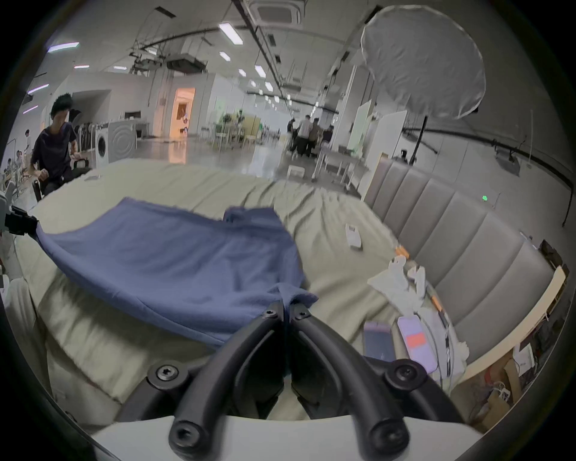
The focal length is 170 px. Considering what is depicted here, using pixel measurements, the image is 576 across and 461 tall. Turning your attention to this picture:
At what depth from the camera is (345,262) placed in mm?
377

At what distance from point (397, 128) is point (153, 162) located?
3067mm

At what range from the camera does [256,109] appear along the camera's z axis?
6058 mm

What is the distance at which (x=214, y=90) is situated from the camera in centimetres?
485.9

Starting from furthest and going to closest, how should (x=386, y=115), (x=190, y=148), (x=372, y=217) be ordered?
(x=190, y=148), (x=386, y=115), (x=372, y=217)

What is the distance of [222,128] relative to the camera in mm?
4994

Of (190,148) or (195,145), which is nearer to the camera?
(190,148)

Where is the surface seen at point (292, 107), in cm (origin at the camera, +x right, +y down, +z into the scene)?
(18.7, -517.2, 598.0)

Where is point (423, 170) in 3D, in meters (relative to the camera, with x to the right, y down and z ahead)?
(0.588, -0.262, 0.559)

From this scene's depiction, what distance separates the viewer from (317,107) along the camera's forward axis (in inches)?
227.64

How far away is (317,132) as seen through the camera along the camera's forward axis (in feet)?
18.417

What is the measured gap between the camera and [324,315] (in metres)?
0.243

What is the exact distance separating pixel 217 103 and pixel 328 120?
464.5 centimetres

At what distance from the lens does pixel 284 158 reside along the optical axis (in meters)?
4.528

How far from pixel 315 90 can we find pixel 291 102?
3.943ft

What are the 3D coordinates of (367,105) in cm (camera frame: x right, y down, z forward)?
(190.1, -301.8, 309.2)

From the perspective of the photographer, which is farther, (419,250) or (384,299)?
(419,250)

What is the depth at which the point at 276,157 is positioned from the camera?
14.475ft

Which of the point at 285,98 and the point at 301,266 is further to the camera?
the point at 285,98

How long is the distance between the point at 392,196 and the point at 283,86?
772.2 centimetres

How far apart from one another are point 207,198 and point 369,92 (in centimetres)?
663.3

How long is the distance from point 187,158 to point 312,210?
341.0cm

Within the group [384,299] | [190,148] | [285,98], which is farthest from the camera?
[285,98]
